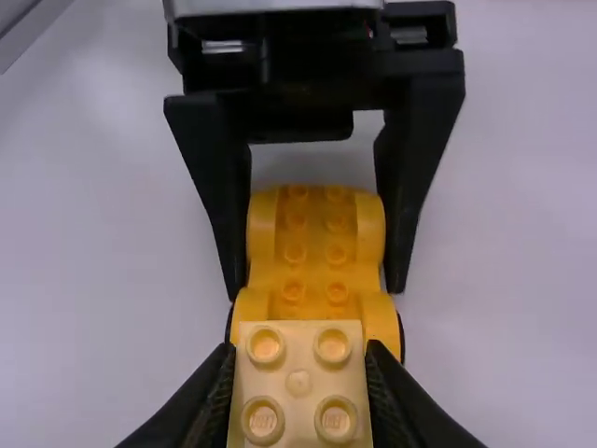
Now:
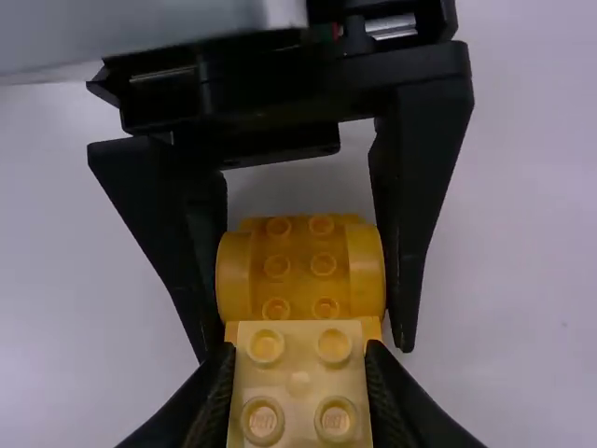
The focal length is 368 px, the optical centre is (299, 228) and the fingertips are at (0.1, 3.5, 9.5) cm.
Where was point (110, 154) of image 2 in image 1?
[184, 106]
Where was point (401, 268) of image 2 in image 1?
[401, 219]
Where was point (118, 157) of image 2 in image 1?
[190, 109]
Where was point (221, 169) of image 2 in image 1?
[250, 143]
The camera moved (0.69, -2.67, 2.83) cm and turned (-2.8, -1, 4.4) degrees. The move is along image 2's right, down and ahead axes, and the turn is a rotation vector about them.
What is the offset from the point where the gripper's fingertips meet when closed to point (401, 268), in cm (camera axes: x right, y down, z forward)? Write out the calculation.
Same point in image 1: (401, 219)
Lens distortion: small
With the camera's turn undone = (401, 219) rotated by (2.8, 1, -4.4) degrees = (407, 193)
Shift in y = 193 − 268 = -75 px
Pixels from centre = 193 − 228 = -35 px
Depth = (focal length × move down − pixels from centre × move ahead) ÷ shift = (368 × (-2.67) − (-35) × 2.83) ÷ (-75) = (-982.56 − (-99.05)) ÷ (-75) = -883.51 ÷ (-75) = 11.8 cm
Right of the camera = (x − centre x) × depth ÷ focal length = (401 − 299) × 11.8 ÷ 368 = 3.3 cm
Down from the camera = (y − centre y) × depth ÷ focal length = (268 − 228) × 11.8 ÷ 368 = 1.3 cm
Offset = (right, down, depth) − fingertips = (3.3, 1.3, 11.8) − (0.1, 3.5, 9.5) = (3.2, -2.2, 2.3) cm
Between the fingers? no
